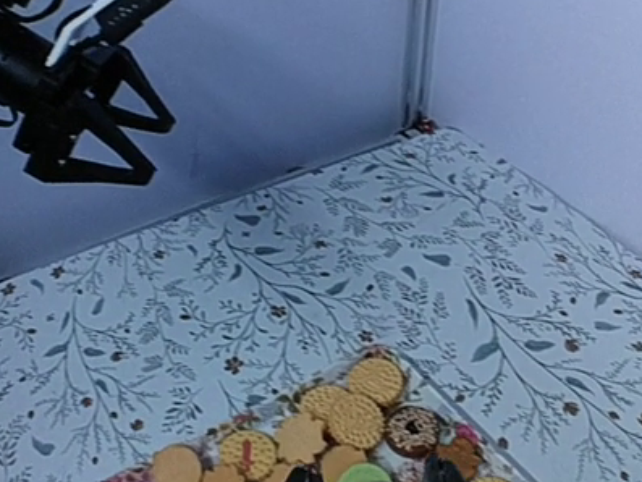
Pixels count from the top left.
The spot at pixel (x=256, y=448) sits 41.8 centimetres from the camera.
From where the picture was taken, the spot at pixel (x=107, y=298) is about 55.5 centimetres away.
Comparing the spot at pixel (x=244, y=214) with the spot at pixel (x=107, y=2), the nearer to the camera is the spot at pixel (x=107, y=2).
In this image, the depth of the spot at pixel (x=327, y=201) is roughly 67.2 centimetres.
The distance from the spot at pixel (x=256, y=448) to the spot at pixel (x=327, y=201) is 33.7 centimetres.
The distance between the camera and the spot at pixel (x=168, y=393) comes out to 46.9 centimetres.
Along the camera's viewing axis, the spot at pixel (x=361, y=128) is 82.4 centimetres out.
